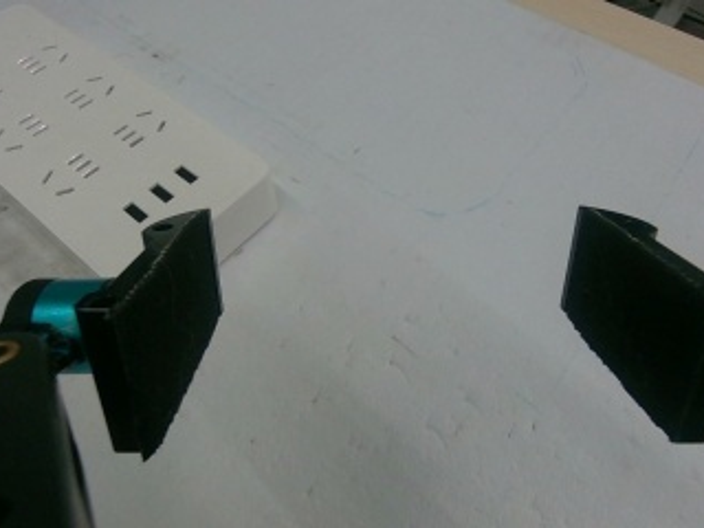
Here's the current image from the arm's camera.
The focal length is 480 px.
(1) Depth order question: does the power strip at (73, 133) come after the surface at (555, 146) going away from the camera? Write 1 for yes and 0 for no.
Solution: 0
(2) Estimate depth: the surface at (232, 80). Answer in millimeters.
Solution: Along the camera's viewing axis, the surface at (232, 80) is 294 millimeters out.
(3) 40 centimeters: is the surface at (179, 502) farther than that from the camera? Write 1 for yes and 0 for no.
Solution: 0
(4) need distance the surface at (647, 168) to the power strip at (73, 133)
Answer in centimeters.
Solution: distance from the surface at (647, 168) to the power strip at (73, 133) is roughly 29.3 centimeters
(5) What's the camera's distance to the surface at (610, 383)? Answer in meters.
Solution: The range from the camera to the surface at (610, 383) is 0.191 meters.
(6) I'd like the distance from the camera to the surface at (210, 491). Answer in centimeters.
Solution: Seen from the camera, the surface at (210, 491) lies at a depth of 17.0 centimeters.
